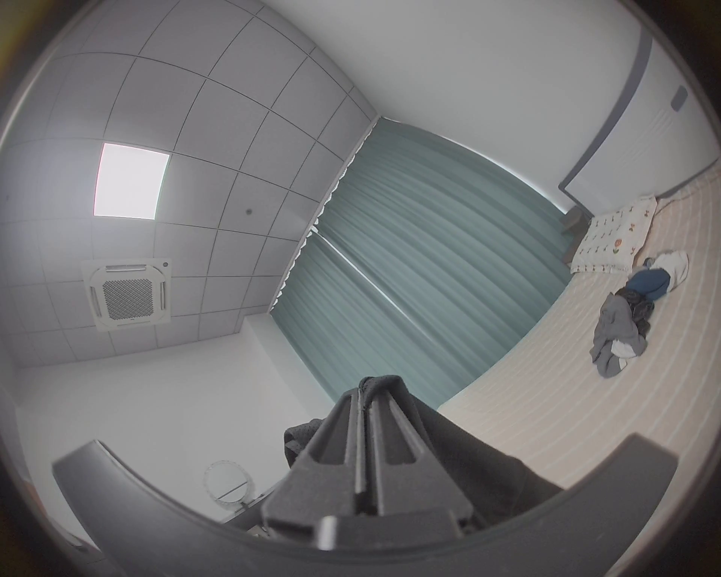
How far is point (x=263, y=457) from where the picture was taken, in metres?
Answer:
Estimated at 1.637 metres.
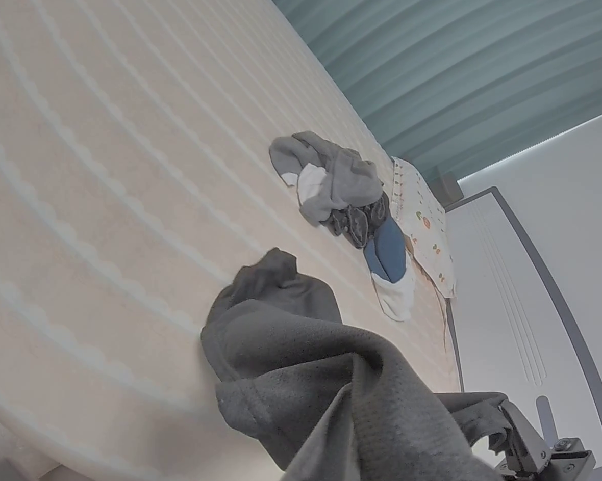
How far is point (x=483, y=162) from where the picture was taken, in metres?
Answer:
Estimated at 1.454 metres.
